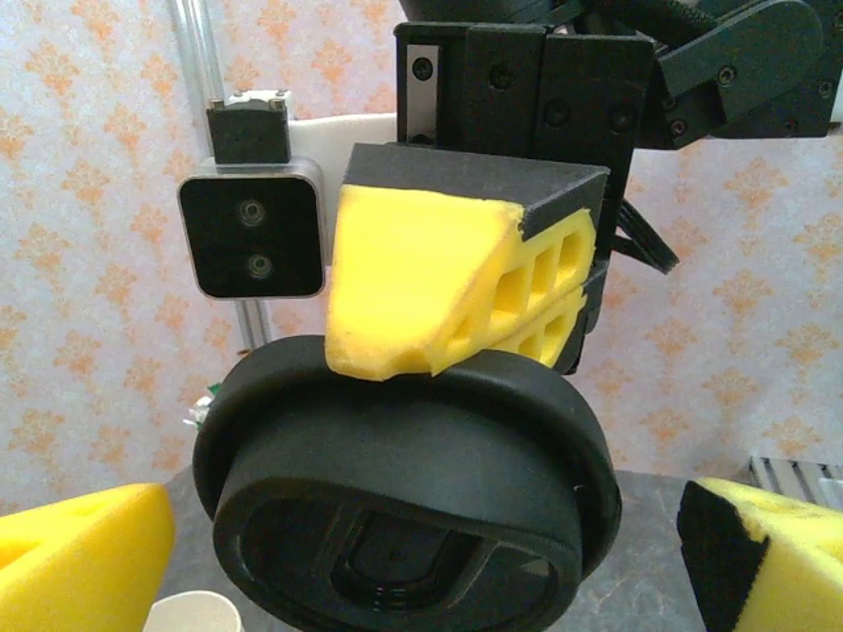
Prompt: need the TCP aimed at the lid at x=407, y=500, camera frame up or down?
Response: up

